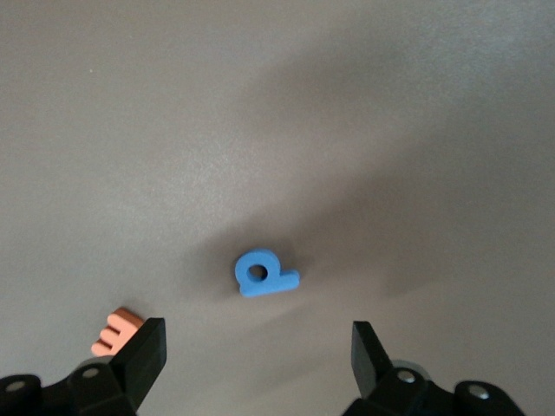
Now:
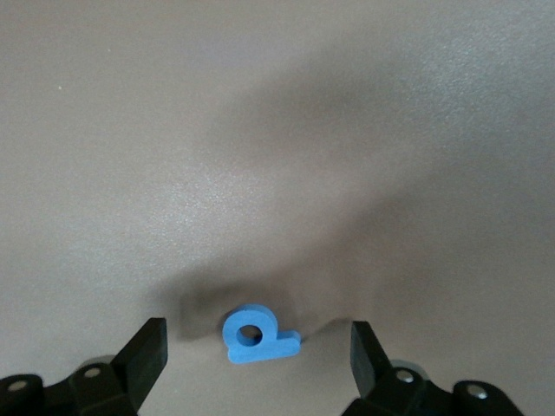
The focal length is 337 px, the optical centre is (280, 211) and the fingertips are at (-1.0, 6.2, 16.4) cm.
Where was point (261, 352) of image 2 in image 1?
[267, 286]
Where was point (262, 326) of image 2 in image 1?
[267, 266]
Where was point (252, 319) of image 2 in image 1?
[259, 260]
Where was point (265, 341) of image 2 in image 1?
[270, 277]
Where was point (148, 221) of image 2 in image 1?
[170, 182]
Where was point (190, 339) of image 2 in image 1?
[207, 280]
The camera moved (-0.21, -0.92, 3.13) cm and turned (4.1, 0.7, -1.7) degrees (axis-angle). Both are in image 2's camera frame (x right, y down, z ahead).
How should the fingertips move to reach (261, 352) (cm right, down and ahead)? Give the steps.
In image 1: (267, 286)
Lens distortion: small
Without the rotation = (267, 286) rotated by (-4.1, -0.7, 1.7) degrees = (260, 311)
Parallax in y = 311 - 352 = -41 px
Pixels from centre = 311 - 211 = 100 px
Depth = (focal length * move down - pixels from centre * move ahead) / parallax = (337 * (-0.92) - 100 * 3.13) / (-41) = (-310.04 - 313) / (-41) = -623.04 / (-41) = 15.2 cm
Right of the camera = (x - centre x) * depth / focal length = (261 - 280) * 15.2 / 337 = -0.9 cm
Down from the camera = (y - centre y) * depth / focal length = (352 - 211) * 15.2 / 337 = 6.4 cm
From the fingertips = (right, down, depth) - fingertips = (-0.9, 6.4, 15.2) - (-1.0, 6.2, 16.4) = (0.1, 0.2, -1.2) cm
Between the fingers? yes
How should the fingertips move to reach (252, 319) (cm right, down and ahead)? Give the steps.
In image 1: (259, 260)
Lens distortion: small
Without the rotation = (259, 260) rotated by (-4.1, -0.7, 1.7) degrees = (253, 284)
Parallax in y = 284 - 319 = -35 px
Pixels from centre = 284 - 211 = 73 px
Depth = (focal length * move down - pixels from centre * move ahead) / parallax = (337 * (-0.92) - 73 * 3.13) / (-35) = (-310.04 - 228.49) / (-35) = -538.53 / (-35) = 15.4 cm
Right of the camera = (x - centre x) * depth / focal length = (252 - 280) * 15.4 / 337 = -1.3 cm
Down from the camera = (y - centre y) * depth / focal length = (319 - 211) * 15.4 / 337 = 4.9 cm
From the fingertips = (right, down, depth) - fingertips = (-1.3, 4.9, 15.4) - (-1.0, 6.2, 16.4) = (-0.3, -1.3, -1.0) cm
Between the fingers? maybe
